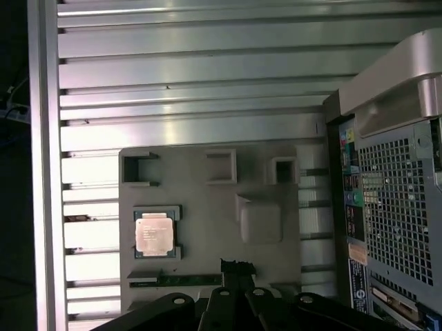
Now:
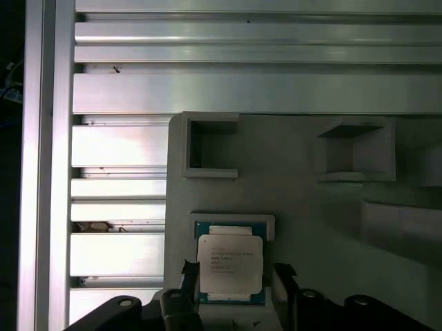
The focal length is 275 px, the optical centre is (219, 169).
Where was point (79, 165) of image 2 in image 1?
[67, 182]
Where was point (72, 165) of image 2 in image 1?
[63, 182]
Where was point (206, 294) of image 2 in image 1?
[142, 252]
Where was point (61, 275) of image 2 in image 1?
[60, 248]
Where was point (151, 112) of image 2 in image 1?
[108, 148]
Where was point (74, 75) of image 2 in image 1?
[61, 128]
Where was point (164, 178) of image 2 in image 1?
[117, 187]
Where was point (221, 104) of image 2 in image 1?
[149, 141]
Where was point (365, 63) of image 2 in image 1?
[237, 109]
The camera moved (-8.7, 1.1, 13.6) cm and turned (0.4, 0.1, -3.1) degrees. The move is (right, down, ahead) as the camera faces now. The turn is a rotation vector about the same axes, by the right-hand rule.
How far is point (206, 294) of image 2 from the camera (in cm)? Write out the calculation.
Match in image 1: (142, 252)
Lens distortion: small
Corrected for the turn = (142, 252) rotated by (-0.4, -0.1, 3.1) degrees = (137, 250)
Disparity in x = 137 − 206 = -69 px
Pixels from centre = 137 − 219 = -82 px
Depth = (focal length × move right − pixels from centre × move ahead) / disparity = (275 × (-8.7) − (-82) × 13.6) / (-69) = (-2392.5 − (-1115.2)) / (-69) = -1277.3 / (-69) = 18.5 cm
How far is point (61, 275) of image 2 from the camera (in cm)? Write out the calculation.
Match in image 1: (60, 248)
Lens distortion: small
Corrected for the turn = (60, 248) rotated by (-0.4, -0.1, 3.1) degrees = (55, 241)
Disparity in y = 241 − 275 = -34 px
Pixels from centre = 241 − 169 = 72 px
Depth = (focal length × move down − pixels from centre × move ahead) / disparity = (275 × 1.1 − 72 × 13.6) / (-34) = (302.5 − 979.2) / (-34) = -676.7 / (-34) = 19.9 cm
